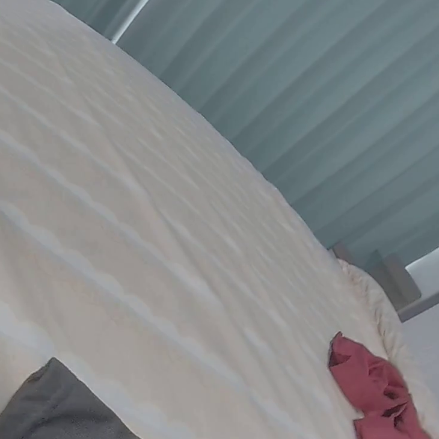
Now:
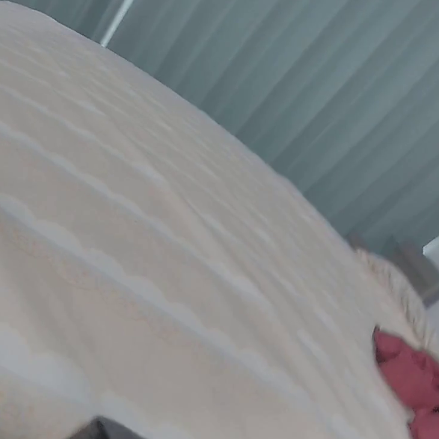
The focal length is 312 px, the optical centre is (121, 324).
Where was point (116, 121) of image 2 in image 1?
[109, 130]
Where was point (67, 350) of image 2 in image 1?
[43, 321]
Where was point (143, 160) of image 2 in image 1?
[127, 170]
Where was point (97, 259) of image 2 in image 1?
[72, 257]
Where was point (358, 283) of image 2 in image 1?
[329, 292]
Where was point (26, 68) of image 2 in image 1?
[33, 75]
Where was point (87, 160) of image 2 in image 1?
[76, 171]
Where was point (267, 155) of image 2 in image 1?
[262, 161]
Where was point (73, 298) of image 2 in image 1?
[51, 285]
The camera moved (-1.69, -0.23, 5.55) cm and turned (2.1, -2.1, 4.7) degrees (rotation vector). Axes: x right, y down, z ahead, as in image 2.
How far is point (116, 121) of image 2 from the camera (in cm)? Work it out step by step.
In image 1: (109, 130)
Lens distortion: too large to triangulate
Depth by eye: about 32.5 cm
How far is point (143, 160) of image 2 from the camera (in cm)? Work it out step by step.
In image 1: (127, 170)
Lens distortion: too large to triangulate
Depth by eye: about 28.6 cm
